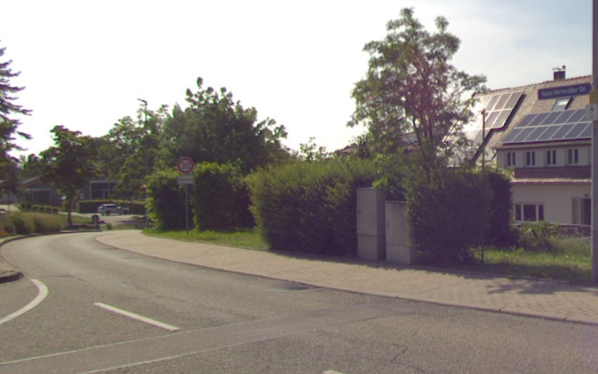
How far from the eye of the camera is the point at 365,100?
53.4 ft

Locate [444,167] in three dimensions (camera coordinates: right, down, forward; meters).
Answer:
(2.98, -0.40, 14.22)

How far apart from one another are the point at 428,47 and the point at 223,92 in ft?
97.3

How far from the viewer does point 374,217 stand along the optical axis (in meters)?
14.6

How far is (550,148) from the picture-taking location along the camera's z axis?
3840 cm

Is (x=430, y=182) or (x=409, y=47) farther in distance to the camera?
(x=409, y=47)

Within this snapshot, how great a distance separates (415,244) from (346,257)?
249 cm

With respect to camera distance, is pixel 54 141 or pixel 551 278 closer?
pixel 551 278

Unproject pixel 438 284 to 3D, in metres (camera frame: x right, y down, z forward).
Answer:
(2.22, 1.51, 11.07)

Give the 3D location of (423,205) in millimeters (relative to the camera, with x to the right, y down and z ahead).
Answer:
(2361, 343, 13223)

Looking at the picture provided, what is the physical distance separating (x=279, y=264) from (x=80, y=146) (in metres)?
58.5

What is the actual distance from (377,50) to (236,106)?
99.6ft

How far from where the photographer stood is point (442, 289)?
10591 millimetres

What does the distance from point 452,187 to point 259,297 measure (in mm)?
4419

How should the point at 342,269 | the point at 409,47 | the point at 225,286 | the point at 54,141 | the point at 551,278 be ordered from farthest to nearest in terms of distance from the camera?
the point at 54,141 > the point at 409,47 > the point at 342,269 > the point at 225,286 > the point at 551,278

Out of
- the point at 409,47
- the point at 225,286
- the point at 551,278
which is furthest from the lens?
the point at 409,47

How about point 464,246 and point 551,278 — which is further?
point 464,246

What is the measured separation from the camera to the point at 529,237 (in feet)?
63.4

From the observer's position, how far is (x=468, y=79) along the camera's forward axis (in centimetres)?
1499

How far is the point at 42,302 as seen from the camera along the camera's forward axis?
449 inches

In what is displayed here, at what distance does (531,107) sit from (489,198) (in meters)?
32.6

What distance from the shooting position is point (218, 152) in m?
42.4

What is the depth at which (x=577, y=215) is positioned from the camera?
3688cm
